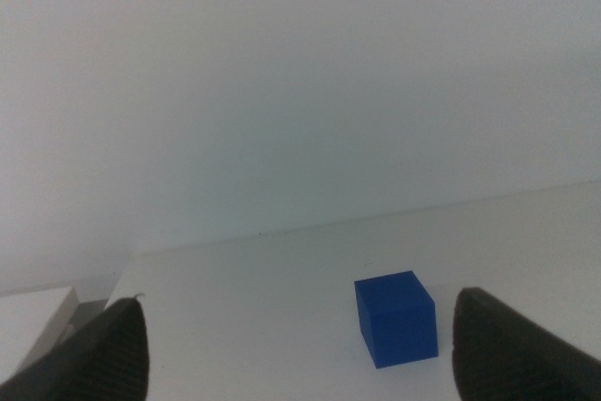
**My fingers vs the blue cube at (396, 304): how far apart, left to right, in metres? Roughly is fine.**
Right by 0.08m.

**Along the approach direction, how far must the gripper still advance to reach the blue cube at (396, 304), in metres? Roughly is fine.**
Around 0.23m.

